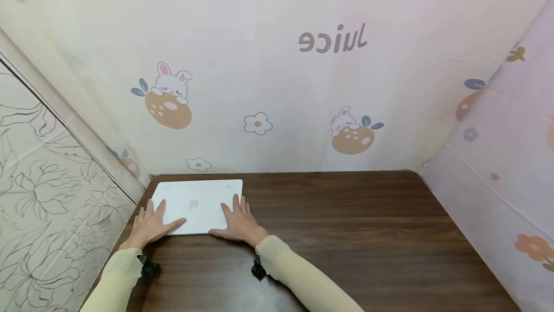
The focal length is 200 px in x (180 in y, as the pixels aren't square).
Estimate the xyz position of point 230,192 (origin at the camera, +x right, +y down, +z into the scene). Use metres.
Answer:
(-0.131, 0.134, 0.681)

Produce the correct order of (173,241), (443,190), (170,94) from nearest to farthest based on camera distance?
(170,94), (173,241), (443,190)

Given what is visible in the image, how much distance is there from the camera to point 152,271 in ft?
1.60

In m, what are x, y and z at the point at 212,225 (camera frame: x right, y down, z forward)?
(-0.165, 0.218, 0.579)

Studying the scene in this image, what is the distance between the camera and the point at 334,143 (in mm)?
674

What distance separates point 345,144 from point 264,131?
27.8cm

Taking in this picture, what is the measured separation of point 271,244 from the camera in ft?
1.53

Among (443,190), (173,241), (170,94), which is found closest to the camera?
(170,94)

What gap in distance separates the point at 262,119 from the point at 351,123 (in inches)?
10.84

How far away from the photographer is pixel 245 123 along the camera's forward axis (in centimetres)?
61.6

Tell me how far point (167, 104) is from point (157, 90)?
0.151ft

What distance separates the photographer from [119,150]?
581 millimetres

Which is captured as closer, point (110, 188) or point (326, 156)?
point (110, 188)

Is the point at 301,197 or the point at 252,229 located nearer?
the point at 252,229

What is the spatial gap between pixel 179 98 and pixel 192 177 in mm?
360

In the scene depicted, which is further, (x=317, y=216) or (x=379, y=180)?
(x=379, y=180)

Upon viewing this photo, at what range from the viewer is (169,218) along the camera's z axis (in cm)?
61.5

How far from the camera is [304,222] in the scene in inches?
24.04

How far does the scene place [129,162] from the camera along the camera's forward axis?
2.058ft

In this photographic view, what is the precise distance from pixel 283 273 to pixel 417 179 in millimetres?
625

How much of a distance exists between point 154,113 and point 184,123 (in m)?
0.08

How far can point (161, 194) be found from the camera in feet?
2.26

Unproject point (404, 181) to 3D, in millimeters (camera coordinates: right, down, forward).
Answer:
(486, 100, 730)
